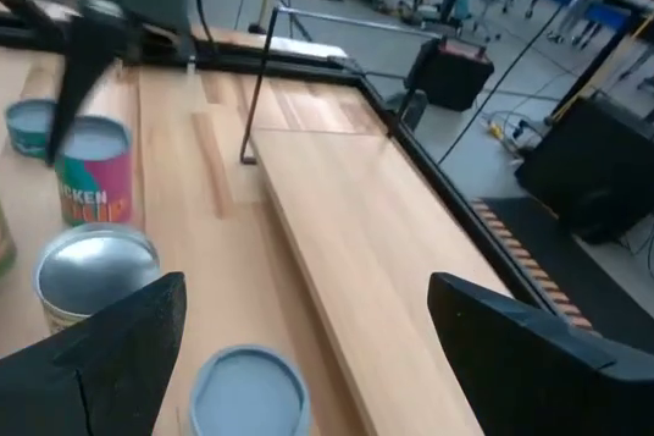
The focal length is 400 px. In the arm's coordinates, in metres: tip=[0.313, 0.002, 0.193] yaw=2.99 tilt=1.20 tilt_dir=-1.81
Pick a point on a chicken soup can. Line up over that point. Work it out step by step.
Chicken soup can: at (93, 159)
Going straight down, the gripper lands: below the picture
Gap right in the picture ≈ -0.132 m
Gap up in the picture ≈ 0.194 m
Picture right, in the arm's axes = (cos(yaw), sin(yaw)) = (cos(2.99), sin(2.99)) = (-0.989, 0.151)
Picture up, in the arm's axes = (-sin(yaw), cos(yaw)) = (-0.151, -0.989)
Move = gap right × picture right + gap up × picture up = -0.132 × (-0.989, 0.151) + 0.194 × (-0.151, -0.989) = (0.101, -0.212) m
Goal = tip + move = (0.313, 0.002) + (0.101, -0.212) = (0.414, -0.210) m
Distance to move = √(0.101² + (-0.212)²) = 0.235 m
Lined up already (within 0.02 m)? 0.235 ≥ 0.02, so no
